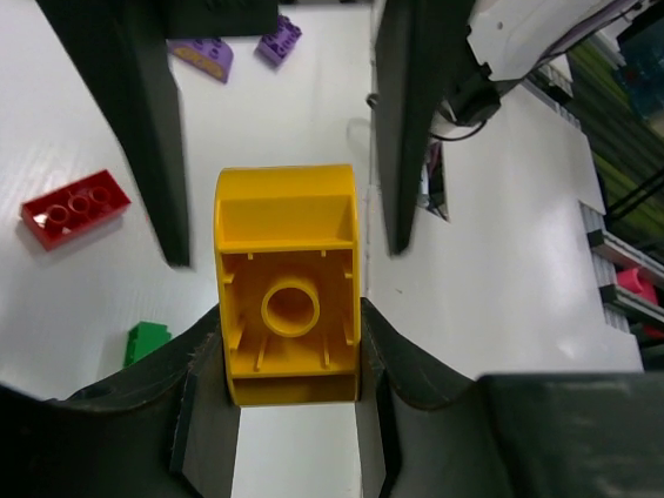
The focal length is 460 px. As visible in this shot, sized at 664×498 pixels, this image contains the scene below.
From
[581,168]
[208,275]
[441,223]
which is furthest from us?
[581,168]

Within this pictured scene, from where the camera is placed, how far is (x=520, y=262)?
0.667 metres

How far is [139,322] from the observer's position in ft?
1.001

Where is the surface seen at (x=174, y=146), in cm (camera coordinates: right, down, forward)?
(-4.5, -2.9, 13.0)

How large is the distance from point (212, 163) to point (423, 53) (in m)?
0.333

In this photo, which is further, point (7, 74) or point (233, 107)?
point (233, 107)

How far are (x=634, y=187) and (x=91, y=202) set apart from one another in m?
3.993

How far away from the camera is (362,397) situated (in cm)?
11.2

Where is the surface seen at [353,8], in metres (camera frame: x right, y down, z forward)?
(0.030, -0.339, 0.647)

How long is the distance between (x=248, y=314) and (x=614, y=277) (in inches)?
35.92

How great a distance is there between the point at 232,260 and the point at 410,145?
0.185 ft

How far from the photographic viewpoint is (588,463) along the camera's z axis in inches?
1.22

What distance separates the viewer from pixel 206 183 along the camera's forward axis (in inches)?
15.97

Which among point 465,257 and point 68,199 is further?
point 465,257

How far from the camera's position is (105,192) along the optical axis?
328mm

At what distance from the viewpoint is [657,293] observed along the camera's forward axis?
935 millimetres

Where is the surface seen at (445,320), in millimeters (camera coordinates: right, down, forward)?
(129, 81, 527)

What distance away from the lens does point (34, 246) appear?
30.7 cm

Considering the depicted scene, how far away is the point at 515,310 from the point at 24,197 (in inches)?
22.16

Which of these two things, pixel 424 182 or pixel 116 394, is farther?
pixel 424 182

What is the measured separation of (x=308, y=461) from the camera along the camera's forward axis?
1.221 feet

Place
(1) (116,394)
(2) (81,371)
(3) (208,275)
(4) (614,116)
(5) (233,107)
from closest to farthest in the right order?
(1) (116,394) → (2) (81,371) → (3) (208,275) → (5) (233,107) → (4) (614,116)

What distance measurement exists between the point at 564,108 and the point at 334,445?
0.938 metres
